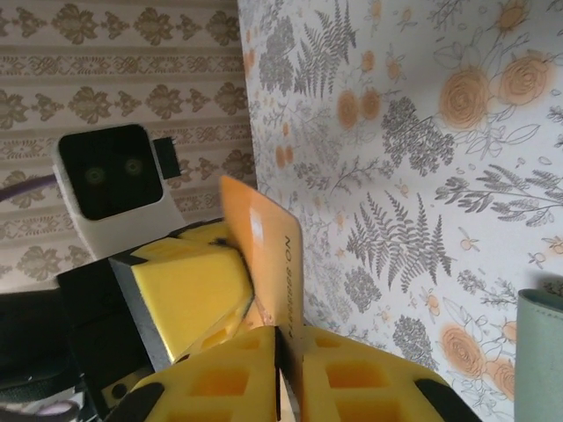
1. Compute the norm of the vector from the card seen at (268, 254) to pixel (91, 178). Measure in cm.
around 11.9 cm
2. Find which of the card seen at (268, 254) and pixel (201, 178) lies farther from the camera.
pixel (201, 178)
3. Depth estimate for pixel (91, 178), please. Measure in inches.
around 6.3 in
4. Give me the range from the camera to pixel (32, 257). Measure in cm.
around 63.5 cm
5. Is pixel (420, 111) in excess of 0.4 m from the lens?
no
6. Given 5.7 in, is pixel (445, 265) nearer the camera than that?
no
